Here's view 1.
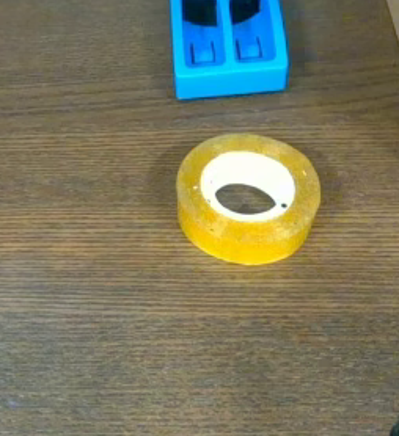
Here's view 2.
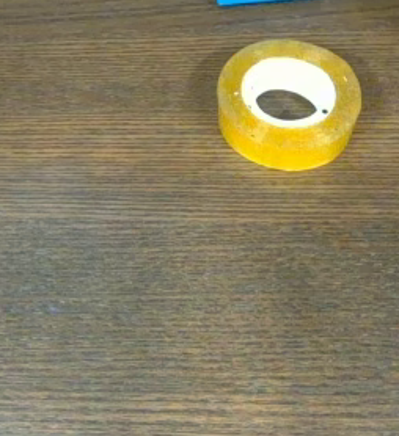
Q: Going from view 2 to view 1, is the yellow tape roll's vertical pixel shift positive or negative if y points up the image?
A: negative
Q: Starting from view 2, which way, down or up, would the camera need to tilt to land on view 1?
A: up
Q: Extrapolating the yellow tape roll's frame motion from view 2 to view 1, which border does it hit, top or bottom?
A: bottom
